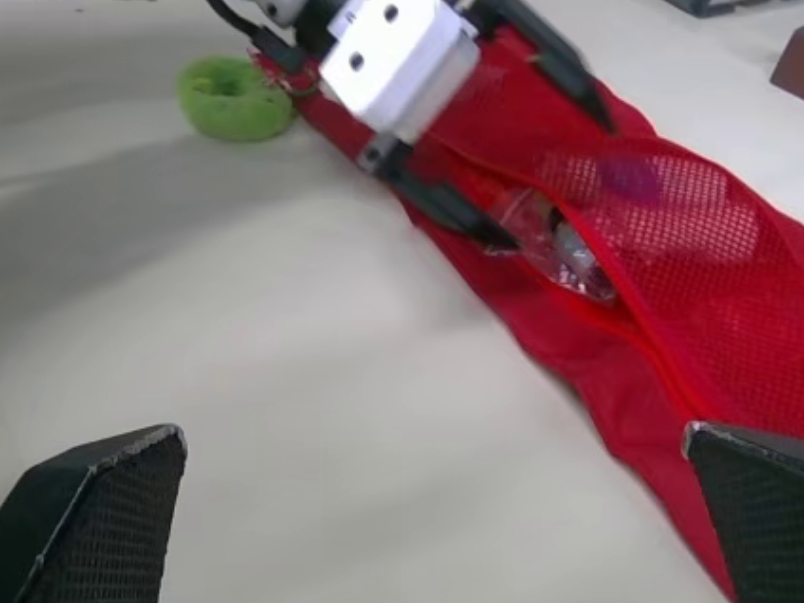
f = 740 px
Along the camera's viewing axis, the green plush toy is 38.9 cm out.
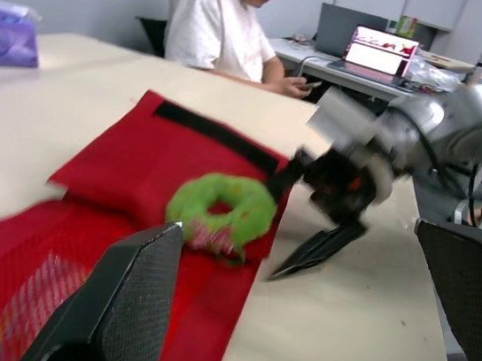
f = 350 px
Along the camera's viewing axis, the green plush toy is 24.6 cm out.
